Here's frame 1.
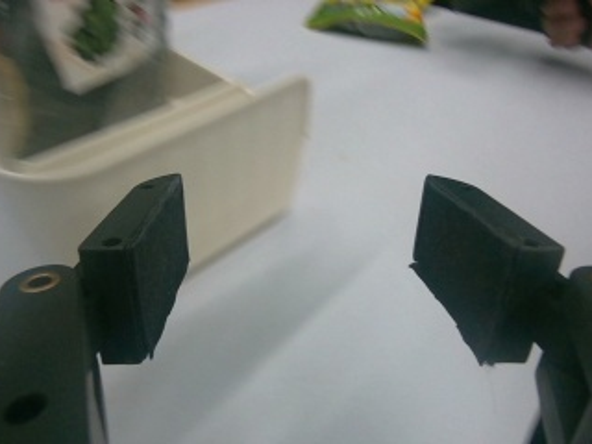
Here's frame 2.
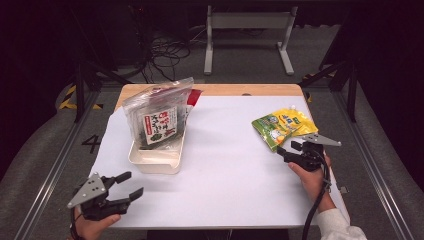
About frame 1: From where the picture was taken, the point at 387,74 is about 41.3 centimetres away.
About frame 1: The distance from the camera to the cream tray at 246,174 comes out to 18.9 centimetres.
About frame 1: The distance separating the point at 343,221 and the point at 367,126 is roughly 12.0 centimetres.
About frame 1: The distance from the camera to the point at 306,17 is 53.6 centimetres.
